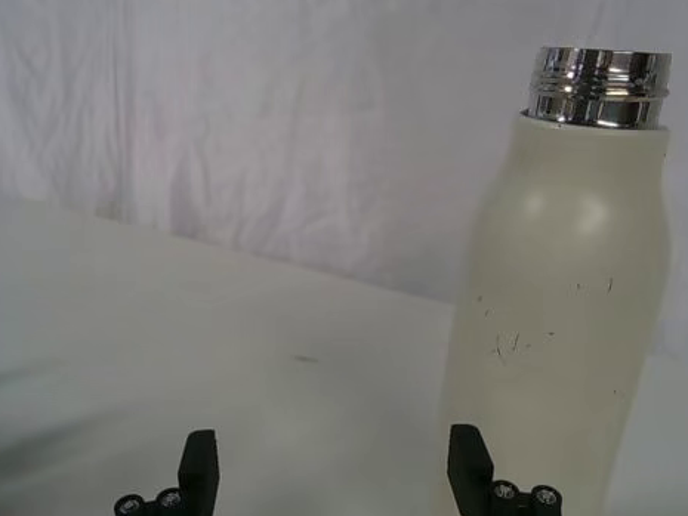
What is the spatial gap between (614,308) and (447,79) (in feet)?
1.39

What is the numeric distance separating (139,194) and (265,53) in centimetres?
27.1

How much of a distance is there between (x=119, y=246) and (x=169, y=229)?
127 mm

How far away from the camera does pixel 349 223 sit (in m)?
0.65

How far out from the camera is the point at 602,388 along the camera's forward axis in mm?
191

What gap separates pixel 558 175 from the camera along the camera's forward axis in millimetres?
182

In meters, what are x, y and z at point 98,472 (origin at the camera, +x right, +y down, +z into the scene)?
(-0.134, 0.118, 0.310)

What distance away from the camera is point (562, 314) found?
18.1cm

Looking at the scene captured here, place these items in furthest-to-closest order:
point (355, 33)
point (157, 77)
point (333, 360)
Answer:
point (157, 77), point (355, 33), point (333, 360)

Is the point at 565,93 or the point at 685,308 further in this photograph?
the point at 685,308

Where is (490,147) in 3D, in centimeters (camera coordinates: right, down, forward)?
(13.8, -10.5, 56.0)

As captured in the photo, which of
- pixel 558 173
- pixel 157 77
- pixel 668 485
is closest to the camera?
pixel 558 173

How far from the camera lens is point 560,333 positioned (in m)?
0.18

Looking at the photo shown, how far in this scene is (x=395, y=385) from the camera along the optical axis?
422mm

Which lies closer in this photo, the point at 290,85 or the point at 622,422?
the point at 622,422

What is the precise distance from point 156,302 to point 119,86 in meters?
0.36

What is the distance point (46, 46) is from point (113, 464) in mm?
664

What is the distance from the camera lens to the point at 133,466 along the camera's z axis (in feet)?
1.04

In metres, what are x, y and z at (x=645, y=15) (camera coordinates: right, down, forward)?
(0.243, -0.196, 0.481)

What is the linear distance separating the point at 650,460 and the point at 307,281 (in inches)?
13.16

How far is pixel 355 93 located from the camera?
602 millimetres

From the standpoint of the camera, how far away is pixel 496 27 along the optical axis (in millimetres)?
528

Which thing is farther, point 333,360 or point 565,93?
point 333,360
